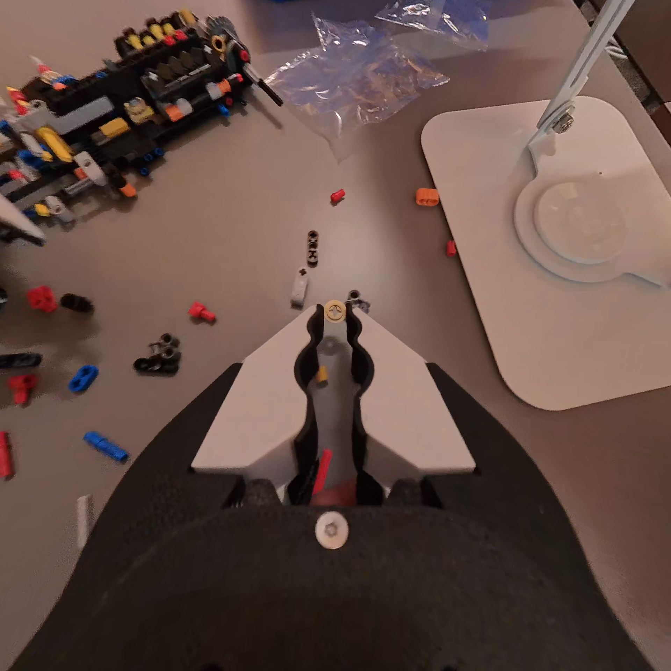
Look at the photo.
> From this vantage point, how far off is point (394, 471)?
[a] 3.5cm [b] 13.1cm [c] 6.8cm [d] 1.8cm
c
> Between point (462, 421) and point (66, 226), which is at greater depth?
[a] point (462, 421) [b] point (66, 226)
b
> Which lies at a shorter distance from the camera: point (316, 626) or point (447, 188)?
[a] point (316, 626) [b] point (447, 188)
a
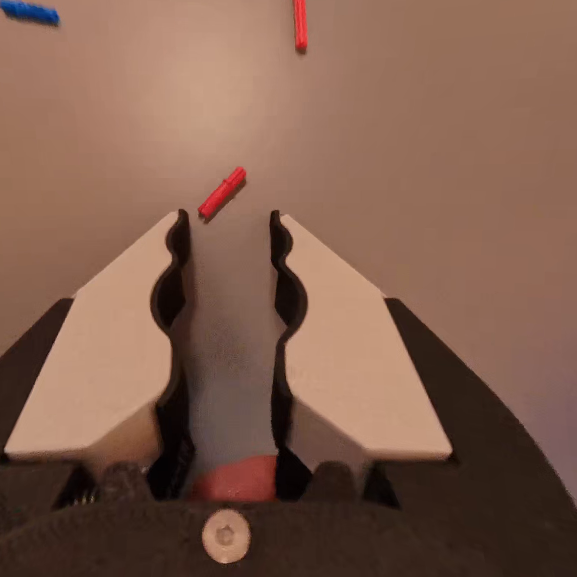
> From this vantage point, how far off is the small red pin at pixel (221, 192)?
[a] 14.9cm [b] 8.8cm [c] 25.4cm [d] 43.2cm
a
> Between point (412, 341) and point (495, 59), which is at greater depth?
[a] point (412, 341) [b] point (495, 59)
b
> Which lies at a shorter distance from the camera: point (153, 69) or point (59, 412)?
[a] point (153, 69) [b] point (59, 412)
b
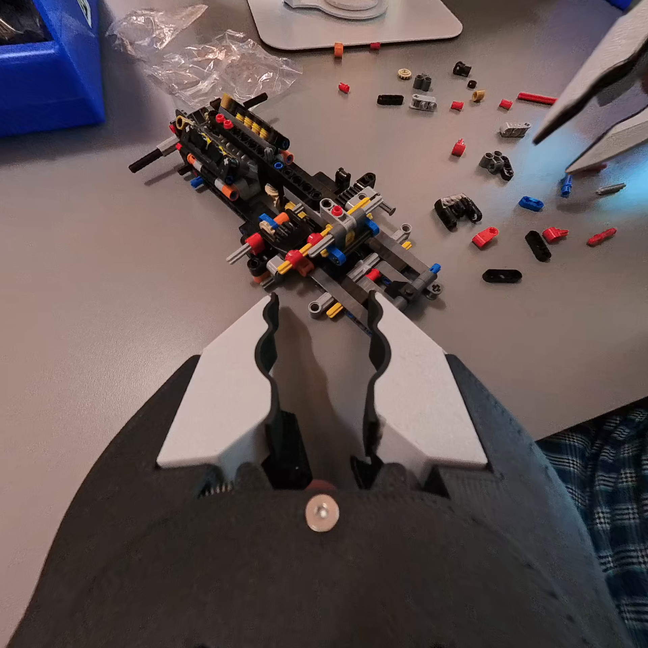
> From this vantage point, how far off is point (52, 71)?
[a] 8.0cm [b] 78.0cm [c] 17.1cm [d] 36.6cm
c
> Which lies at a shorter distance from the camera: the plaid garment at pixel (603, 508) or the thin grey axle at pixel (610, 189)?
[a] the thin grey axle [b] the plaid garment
b
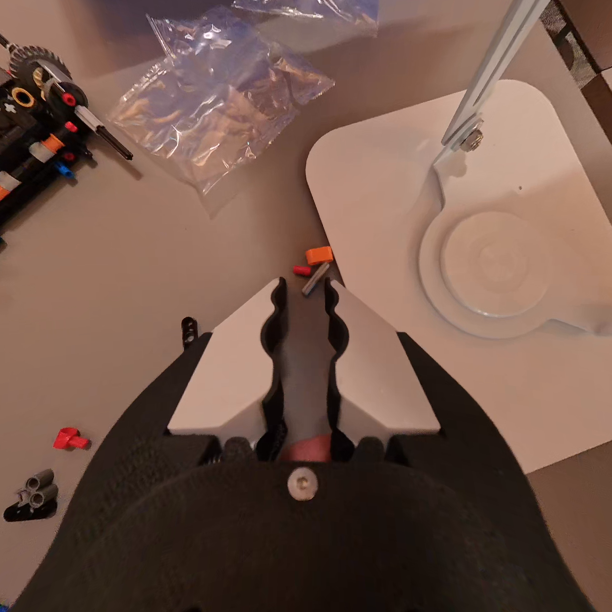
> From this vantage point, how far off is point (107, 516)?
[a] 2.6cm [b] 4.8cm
b
